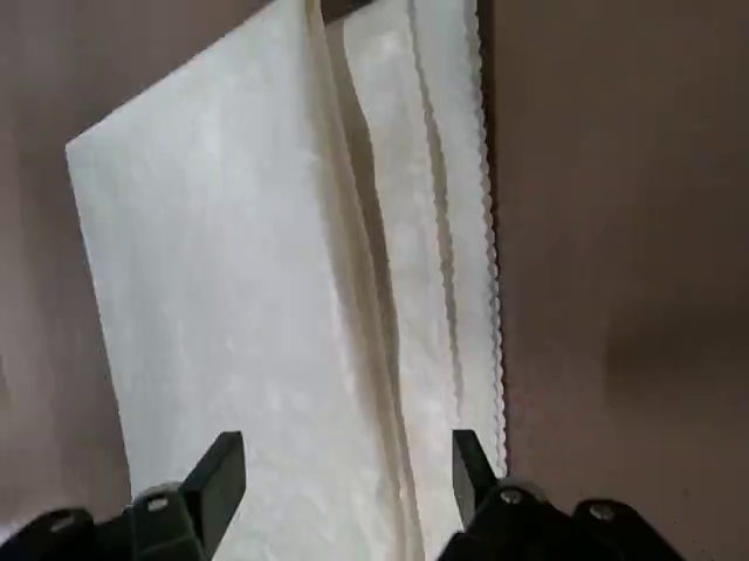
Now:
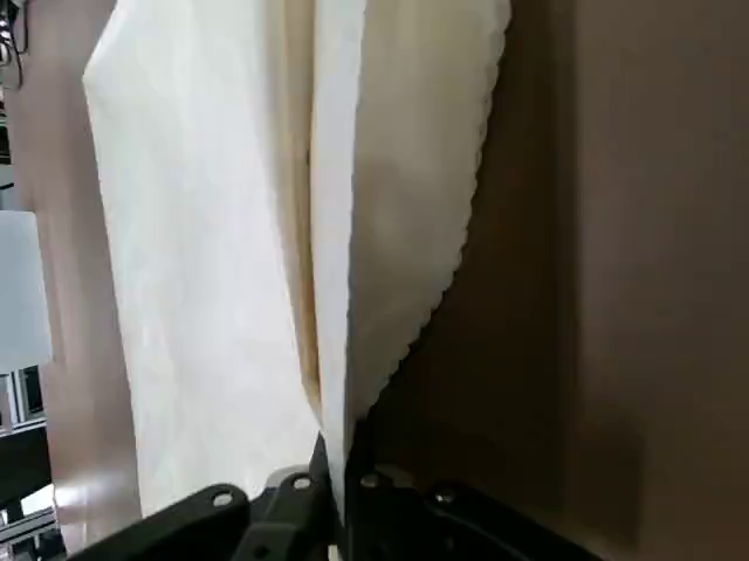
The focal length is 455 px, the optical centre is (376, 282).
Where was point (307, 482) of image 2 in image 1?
on the gripper
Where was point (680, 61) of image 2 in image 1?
[620, 153]
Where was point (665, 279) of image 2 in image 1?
[618, 275]
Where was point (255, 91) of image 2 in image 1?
[298, 143]
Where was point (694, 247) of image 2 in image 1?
[633, 256]
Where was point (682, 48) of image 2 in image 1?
[621, 146]
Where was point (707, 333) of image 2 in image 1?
[643, 304]
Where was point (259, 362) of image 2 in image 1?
[296, 360]
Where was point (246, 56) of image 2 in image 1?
[288, 115]
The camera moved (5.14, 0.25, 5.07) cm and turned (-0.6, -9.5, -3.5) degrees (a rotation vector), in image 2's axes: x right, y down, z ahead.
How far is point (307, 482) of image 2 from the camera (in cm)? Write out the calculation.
In image 1: it moves with the camera, so can't triangulate
Estimated depth ≈ 10.9 cm
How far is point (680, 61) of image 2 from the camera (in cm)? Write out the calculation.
In image 1: (620, 153)
Lens distortion: small
Without the rotation = (620, 153) rotated by (0.6, 9.5, 3.5) degrees = (738, 152)
Parallax in y = 152 - 61 = 91 px
Pixels from centre = 152 - 282 = -130 px
Depth = (focal length × move down - pixels from centre × move ahead) / parallax = (455 × 0.25 - (-130) × 5.07) / 91 = (113.75 - (-659.1)) / 91 = 772.85 / 91 = 8.5 cm
